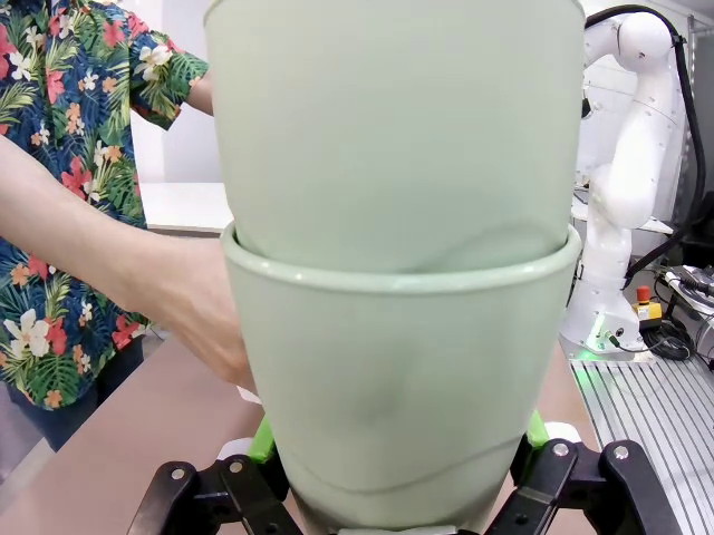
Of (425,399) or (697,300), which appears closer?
(425,399)

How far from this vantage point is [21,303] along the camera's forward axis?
426 mm

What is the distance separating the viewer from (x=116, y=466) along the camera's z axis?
0.342m

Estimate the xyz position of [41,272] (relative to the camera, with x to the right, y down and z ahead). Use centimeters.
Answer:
(-45.2, -0.4, 45.2)

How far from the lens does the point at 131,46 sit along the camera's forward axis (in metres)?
0.518

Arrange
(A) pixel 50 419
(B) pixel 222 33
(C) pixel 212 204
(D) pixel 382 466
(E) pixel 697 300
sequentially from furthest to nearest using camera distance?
(C) pixel 212 204 > (E) pixel 697 300 > (A) pixel 50 419 > (D) pixel 382 466 > (B) pixel 222 33

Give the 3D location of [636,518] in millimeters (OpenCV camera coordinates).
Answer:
(60, 53, 61)

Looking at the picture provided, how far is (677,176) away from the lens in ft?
9.923

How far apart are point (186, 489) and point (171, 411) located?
40.8 centimetres

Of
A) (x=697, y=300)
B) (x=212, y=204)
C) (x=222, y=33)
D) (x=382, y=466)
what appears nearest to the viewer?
(x=222, y=33)

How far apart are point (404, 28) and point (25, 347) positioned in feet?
2.117

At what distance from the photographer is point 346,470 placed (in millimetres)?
81

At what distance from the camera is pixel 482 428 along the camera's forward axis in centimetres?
7.6

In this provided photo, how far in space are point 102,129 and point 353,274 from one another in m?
0.622

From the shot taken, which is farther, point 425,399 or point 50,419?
point 50,419

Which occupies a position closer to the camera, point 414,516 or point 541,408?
point 414,516

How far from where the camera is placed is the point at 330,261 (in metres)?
0.064

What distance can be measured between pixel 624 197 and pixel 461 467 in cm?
76.5

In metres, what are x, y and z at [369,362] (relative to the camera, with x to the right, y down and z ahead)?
(0.002, 0.015, 0.067)

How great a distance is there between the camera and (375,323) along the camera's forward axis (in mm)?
64

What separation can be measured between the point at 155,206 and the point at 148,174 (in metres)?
0.556

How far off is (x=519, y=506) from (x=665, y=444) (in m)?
0.723

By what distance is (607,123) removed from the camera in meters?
2.993
